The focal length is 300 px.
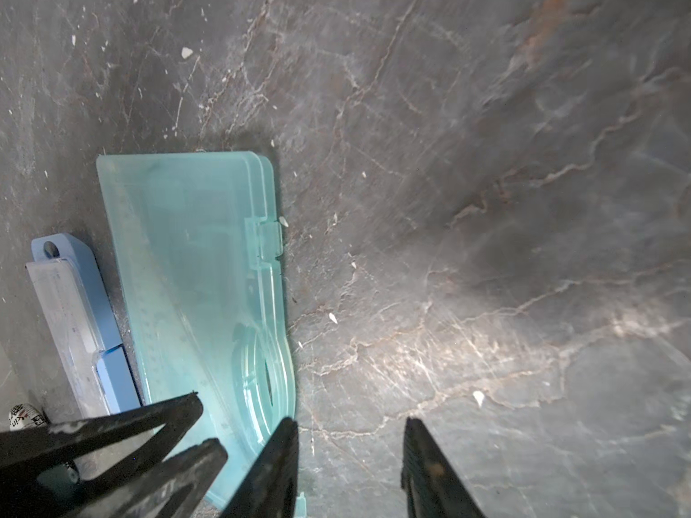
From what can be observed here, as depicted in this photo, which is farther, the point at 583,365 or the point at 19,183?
the point at 19,183

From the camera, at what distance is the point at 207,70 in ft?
0.553

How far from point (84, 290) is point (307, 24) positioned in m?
0.293

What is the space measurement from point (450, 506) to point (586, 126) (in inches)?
4.34

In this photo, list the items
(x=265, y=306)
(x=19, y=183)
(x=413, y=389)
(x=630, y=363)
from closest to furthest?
(x=630, y=363) → (x=413, y=389) → (x=265, y=306) → (x=19, y=183)

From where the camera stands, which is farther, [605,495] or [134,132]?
[134,132]

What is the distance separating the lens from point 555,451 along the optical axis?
0.412ft

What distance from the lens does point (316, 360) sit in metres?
0.182

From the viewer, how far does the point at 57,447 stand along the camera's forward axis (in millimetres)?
116

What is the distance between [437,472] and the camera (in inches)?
2.76

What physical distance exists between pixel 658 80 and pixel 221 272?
21.7 centimetres

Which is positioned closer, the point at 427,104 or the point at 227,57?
the point at 427,104

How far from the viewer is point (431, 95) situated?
117mm

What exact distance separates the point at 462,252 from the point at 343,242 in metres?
0.057

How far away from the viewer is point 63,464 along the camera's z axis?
11.7 cm

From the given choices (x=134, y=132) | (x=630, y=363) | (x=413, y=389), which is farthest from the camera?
(x=134, y=132)

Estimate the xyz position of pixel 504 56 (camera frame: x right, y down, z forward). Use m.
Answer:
(0.055, -0.065, 0.102)

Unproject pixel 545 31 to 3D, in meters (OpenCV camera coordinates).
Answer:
(0.065, -0.068, 0.096)

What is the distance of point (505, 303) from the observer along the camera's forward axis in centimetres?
12.2

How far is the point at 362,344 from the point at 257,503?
0.105 metres

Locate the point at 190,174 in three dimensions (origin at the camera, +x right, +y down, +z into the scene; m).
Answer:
(-0.097, -0.050, 0.194)

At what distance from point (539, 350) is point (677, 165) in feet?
0.235

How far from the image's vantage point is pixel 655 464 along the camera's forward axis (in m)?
0.109
